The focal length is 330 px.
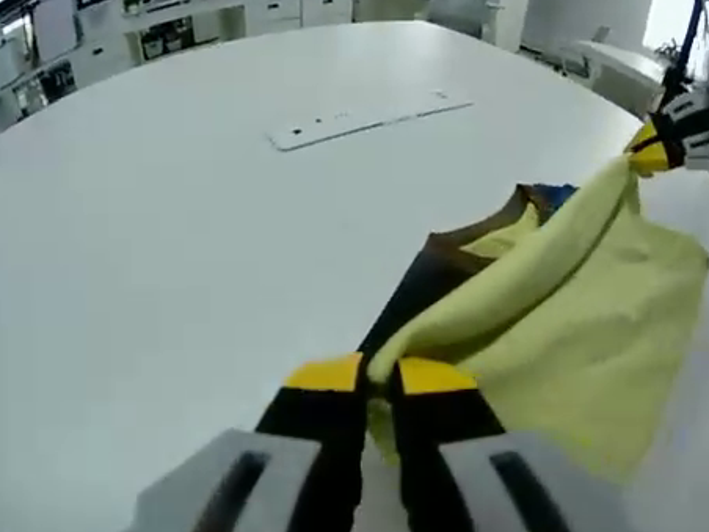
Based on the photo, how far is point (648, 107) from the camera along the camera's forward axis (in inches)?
47.54

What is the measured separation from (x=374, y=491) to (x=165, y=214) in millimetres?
267

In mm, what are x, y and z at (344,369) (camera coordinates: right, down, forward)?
(-4, 35, 107)

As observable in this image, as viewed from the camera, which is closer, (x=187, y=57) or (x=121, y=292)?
(x=121, y=292)

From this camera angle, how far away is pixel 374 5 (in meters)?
2.008

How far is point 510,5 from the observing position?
106.16 inches

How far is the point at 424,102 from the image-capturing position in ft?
1.327

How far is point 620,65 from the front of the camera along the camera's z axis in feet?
3.878

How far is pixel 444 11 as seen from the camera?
6.640 ft

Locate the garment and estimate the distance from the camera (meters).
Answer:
(574,319), 0.179 meters

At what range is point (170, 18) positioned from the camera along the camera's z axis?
1.373 m

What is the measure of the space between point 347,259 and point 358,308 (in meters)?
0.041

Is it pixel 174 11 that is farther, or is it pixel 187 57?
pixel 174 11

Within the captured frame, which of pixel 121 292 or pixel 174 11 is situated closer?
pixel 121 292

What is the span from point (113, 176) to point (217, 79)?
28.1 cm

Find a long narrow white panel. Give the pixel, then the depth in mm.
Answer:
[366, 120], 365 mm

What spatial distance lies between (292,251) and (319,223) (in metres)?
0.035

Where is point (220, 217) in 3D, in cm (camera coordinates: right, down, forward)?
(-11.3, -3.8, 26.1)

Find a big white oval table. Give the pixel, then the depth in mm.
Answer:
(126,256), 230 mm

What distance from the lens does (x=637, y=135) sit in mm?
237
